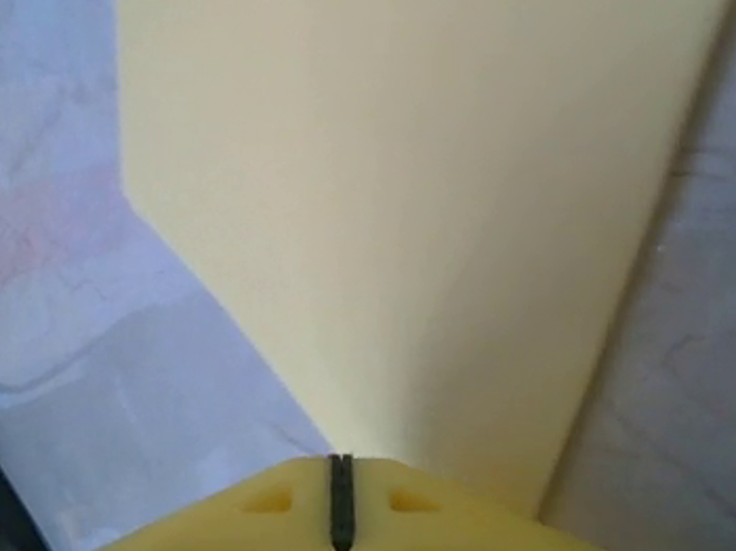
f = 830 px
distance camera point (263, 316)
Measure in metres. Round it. Close to 0.13 m.
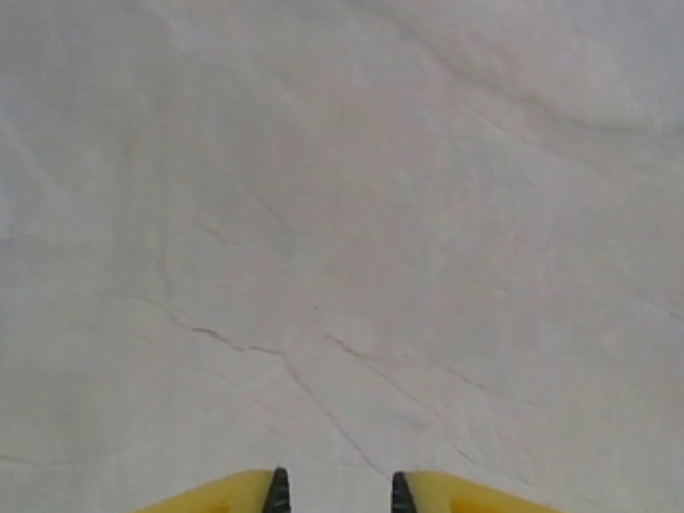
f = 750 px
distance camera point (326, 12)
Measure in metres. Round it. Close to 0.24 m.
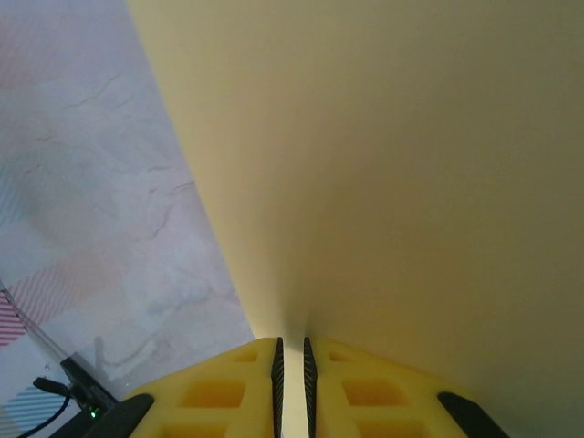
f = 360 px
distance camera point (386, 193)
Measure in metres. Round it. Close to 0.06 m.
